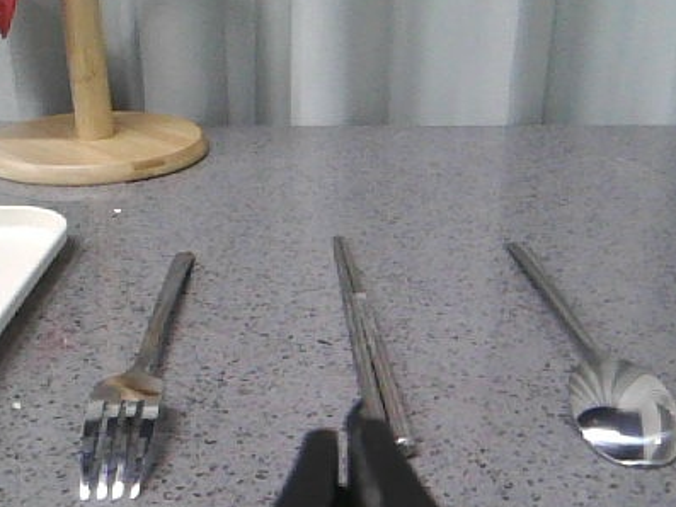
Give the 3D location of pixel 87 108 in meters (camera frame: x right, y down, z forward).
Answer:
(-0.168, -0.098, 0.565)

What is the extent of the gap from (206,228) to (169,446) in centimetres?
19.6

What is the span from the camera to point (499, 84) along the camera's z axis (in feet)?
2.142

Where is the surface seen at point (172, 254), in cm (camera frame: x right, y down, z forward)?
(-8.4, 0.0, 42.6)

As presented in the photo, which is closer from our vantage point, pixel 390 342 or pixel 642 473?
pixel 642 473

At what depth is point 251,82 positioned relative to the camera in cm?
66.8

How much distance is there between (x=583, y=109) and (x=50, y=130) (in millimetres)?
408

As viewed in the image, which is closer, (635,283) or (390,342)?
(390,342)

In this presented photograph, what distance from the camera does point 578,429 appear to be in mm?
289

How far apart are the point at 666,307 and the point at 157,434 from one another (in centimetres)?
23.1

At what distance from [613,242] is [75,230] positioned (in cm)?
28.7

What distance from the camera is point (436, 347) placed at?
0.340 meters

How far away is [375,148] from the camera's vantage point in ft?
1.996

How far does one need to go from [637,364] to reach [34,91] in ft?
1.682

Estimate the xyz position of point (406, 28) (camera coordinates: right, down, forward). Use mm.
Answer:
(52, -173, 646)

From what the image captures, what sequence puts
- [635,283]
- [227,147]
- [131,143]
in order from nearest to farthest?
1. [635,283]
2. [131,143]
3. [227,147]

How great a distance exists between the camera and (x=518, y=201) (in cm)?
50.3

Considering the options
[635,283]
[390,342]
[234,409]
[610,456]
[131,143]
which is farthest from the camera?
[131,143]

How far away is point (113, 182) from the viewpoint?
52.5 centimetres

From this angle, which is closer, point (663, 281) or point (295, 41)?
point (663, 281)

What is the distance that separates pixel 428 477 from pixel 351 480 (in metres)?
0.177

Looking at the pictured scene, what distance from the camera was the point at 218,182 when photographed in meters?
0.530

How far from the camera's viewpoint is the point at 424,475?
26.6cm
